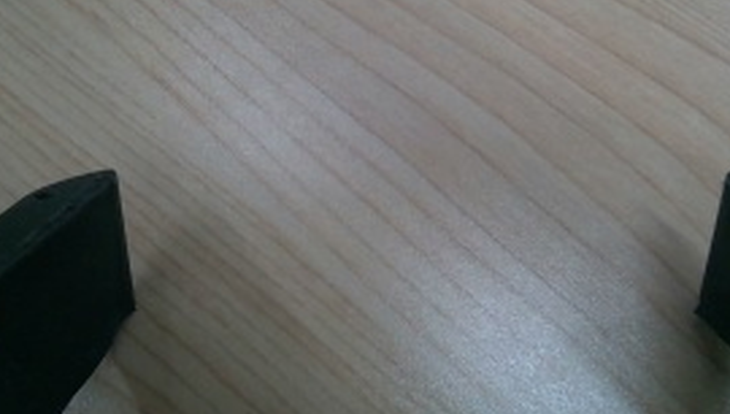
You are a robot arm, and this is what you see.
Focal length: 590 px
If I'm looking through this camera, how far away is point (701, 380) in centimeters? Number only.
9.6
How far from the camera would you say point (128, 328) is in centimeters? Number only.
9.9
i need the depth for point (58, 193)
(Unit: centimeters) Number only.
7.6
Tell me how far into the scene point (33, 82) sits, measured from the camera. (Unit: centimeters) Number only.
11.5
